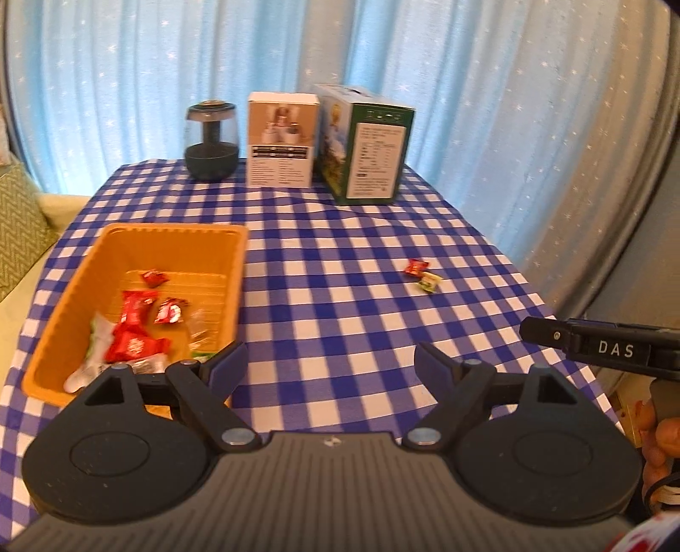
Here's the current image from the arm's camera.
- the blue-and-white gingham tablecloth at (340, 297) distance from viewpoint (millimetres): 416
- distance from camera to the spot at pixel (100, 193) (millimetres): 545
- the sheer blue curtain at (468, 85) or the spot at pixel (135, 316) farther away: sheer blue curtain at (468, 85)
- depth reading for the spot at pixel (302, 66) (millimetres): 663
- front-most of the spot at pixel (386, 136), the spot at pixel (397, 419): spot at pixel (397, 419)
